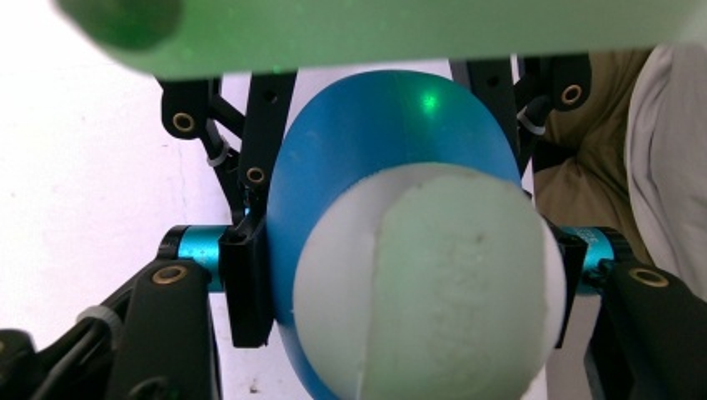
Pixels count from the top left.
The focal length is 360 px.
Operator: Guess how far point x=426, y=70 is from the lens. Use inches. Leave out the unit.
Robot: 12.0
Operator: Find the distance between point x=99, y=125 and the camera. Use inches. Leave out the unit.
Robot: 12.2
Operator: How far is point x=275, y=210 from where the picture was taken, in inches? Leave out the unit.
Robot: 3.4
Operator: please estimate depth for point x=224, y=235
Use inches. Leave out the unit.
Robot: 3.4
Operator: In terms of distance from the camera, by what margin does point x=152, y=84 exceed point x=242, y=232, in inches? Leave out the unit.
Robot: 8.7
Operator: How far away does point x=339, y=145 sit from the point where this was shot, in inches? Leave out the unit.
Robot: 3.1
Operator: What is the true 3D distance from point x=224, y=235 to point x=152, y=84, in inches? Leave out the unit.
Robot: 11.1
